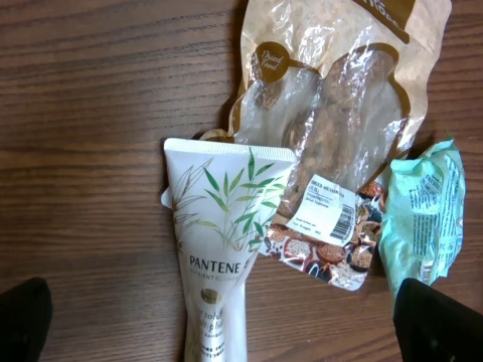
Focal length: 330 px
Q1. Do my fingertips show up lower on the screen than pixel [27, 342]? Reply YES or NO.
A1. NO.

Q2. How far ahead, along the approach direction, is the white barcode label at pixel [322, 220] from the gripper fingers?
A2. ~4.5 in.

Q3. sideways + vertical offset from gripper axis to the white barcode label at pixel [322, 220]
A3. Right by 2.8 in; down by 1.9 in.

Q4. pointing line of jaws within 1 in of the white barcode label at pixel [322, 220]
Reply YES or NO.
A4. NO.

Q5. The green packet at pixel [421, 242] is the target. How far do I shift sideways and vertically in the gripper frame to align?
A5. Right by 5.9 in; down by 2.9 in.

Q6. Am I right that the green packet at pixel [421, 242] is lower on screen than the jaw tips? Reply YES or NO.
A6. NO.

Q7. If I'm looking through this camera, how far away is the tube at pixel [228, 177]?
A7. ~7.9 in.

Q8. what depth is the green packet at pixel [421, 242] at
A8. ~9.4 in.

